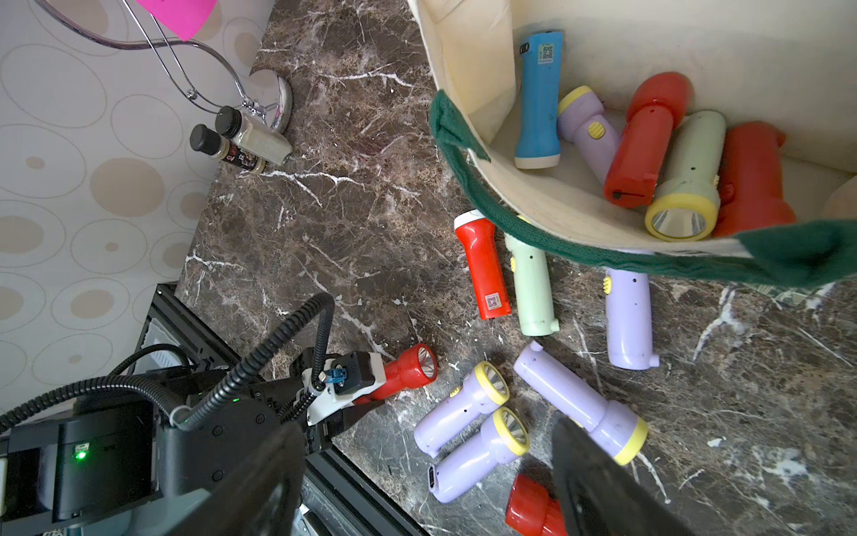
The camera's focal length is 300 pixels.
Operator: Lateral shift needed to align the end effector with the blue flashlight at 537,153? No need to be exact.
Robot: Something like 113 millimetres right.
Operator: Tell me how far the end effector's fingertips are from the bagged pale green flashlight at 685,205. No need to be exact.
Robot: Something like 260 millimetres.
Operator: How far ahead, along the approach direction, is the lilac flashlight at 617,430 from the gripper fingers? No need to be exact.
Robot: I'd say 116 millimetres.
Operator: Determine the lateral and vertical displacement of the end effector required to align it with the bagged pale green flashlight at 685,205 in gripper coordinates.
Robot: It's 198 millimetres right and 23 millimetres up in the gripper's frame.
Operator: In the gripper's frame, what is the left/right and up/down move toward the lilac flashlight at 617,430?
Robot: To line the gripper up with the lilac flashlight at 617,430 in its own frame, it should move 167 millimetres right and 152 millimetres down.
